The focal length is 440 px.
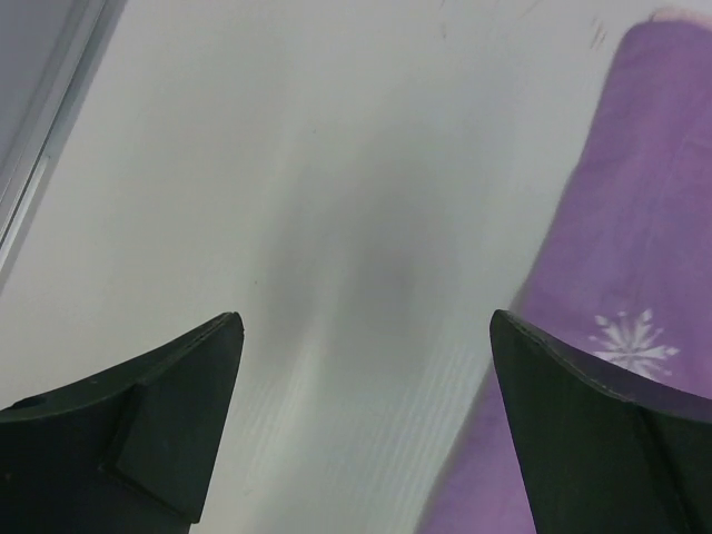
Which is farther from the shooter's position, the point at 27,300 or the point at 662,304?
the point at 27,300

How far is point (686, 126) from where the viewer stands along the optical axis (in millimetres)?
214

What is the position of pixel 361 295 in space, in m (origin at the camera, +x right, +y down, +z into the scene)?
(0.000, 0.014, 0.224)

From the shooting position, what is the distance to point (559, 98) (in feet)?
0.732

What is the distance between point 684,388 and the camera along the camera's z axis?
0.671ft

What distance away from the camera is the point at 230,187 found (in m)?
0.236

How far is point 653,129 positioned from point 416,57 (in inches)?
4.96

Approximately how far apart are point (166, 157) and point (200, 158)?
0.067 ft

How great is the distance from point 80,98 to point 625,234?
1.007 ft

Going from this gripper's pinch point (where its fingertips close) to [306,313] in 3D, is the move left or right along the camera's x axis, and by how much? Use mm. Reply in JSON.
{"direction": "left", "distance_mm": 30}

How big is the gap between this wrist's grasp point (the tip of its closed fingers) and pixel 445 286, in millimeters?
83

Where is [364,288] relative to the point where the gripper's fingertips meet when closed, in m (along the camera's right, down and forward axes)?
(0.000, -0.008, 0.075)

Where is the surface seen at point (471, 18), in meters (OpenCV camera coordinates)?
(0.059, -0.134, 0.231)

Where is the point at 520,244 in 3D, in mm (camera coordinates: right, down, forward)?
(80, -12, 219)

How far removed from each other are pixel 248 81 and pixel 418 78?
94 millimetres

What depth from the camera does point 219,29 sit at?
0.245 meters

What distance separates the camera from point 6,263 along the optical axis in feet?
0.803

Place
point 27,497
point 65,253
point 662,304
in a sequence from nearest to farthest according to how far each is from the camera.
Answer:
point 27,497
point 662,304
point 65,253

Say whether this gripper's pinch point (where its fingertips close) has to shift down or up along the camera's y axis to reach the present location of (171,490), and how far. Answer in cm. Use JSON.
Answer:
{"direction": "down", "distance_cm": 3.2}

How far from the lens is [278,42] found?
24.1cm

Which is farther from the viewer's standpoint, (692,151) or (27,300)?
(27,300)

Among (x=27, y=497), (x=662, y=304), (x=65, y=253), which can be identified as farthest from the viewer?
(x=65, y=253)

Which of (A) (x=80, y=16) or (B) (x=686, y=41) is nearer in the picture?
(B) (x=686, y=41)

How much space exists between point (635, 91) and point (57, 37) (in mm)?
326

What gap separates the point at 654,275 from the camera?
0.689 feet

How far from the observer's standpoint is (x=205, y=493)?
11.7 centimetres

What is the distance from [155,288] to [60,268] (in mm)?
58
